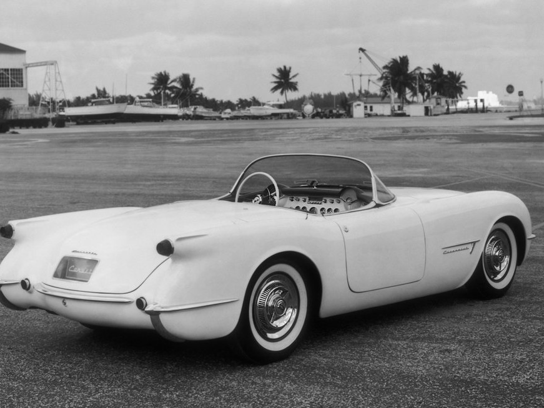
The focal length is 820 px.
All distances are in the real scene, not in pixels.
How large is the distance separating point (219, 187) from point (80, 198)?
3000 millimetres

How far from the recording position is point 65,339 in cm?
537

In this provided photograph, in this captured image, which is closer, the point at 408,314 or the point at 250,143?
the point at 408,314

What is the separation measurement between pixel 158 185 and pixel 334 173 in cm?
1116

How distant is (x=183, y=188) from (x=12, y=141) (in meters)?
30.7

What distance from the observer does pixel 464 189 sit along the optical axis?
50.2 feet

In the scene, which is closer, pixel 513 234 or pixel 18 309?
pixel 18 309

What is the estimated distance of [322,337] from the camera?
534 cm

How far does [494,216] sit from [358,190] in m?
1.21

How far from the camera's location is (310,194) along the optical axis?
19.2 ft

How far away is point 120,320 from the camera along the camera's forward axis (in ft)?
14.4

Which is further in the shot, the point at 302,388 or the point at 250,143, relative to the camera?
the point at 250,143

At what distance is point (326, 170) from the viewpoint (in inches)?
232

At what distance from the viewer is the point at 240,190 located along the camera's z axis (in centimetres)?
591

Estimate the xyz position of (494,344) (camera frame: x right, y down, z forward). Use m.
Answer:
(1.40, 0.88, 5.14)

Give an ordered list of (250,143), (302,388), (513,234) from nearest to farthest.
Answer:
(302,388) < (513,234) < (250,143)

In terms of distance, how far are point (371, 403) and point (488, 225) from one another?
101 inches

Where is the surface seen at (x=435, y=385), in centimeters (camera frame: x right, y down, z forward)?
(87, 96, 434)

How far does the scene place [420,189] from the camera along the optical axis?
6733 millimetres

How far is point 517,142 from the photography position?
31394 mm

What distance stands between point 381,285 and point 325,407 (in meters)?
1.48

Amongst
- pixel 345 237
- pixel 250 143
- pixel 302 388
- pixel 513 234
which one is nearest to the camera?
pixel 302 388

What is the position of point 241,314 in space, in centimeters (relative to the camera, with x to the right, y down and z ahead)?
(-17, 61, 452)
